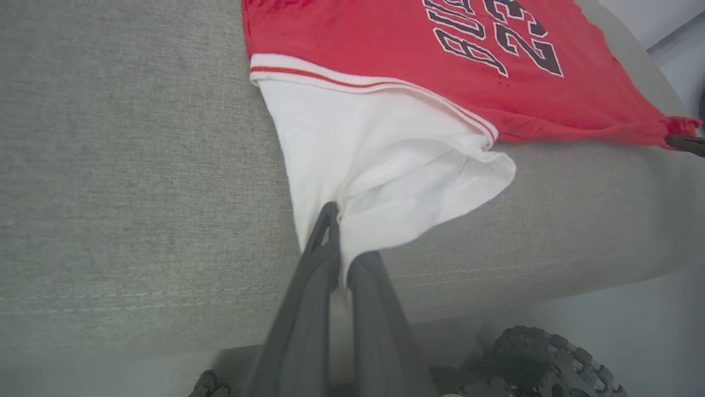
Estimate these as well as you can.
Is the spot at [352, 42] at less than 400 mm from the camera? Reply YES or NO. YES
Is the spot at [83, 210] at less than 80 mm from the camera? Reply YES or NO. NO
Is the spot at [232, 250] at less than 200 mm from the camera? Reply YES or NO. YES
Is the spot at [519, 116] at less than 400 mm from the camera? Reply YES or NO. YES
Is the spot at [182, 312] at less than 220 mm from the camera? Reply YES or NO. YES
